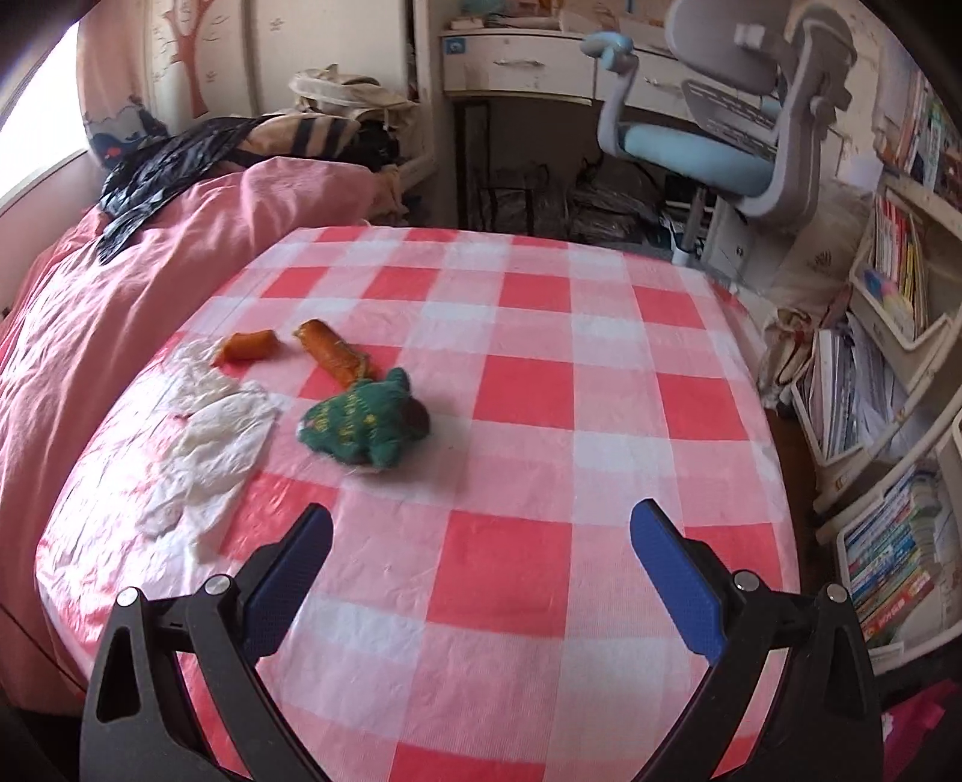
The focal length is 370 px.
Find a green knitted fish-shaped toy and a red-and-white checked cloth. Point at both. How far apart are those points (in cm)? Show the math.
Green knitted fish-shaped toy: pixel (368, 424), depth: about 16.8 cm
Red-and-white checked cloth: pixel (482, 625), depth: about 12.8 cm
Offset across the image: about 9.4 cm
Depth offset = 16.8 - 12.8 = 4.0 cm
Total distance = sqrt(offset across the image^2 + depth offset^2) = sqrt(9.4^2 + 4.0^2) = 10.2 cm
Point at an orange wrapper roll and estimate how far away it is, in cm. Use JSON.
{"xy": [255, 346], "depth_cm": 22.9}
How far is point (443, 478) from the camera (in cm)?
17.6
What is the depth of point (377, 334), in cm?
25.0
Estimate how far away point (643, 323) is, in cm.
25.6
